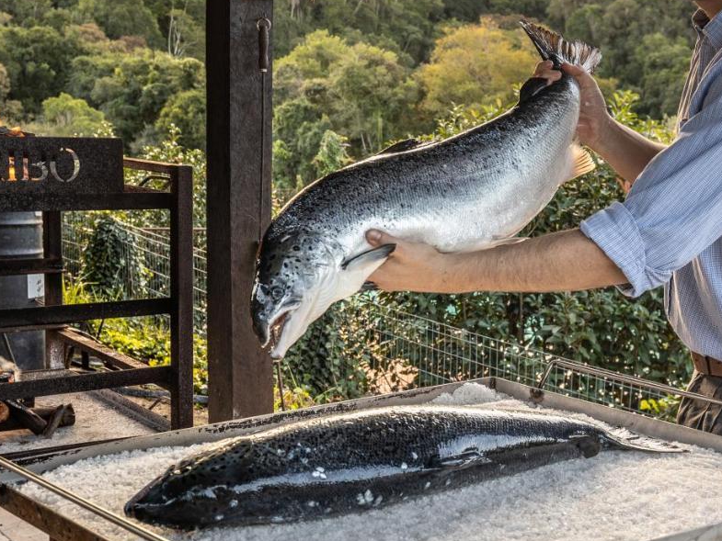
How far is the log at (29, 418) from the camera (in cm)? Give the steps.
Edge pixels: (5, 401), (45, 430)
Real size ≈ 21.0 cm
Apparent size = √((45 − 5)² + (430 − 401)²) = 49 px
Focal length ≈ 1040 px
Distance = focal length × real size ÷ apparent size = 1040 × 21.0 ÷ 49 = 445.7 cm
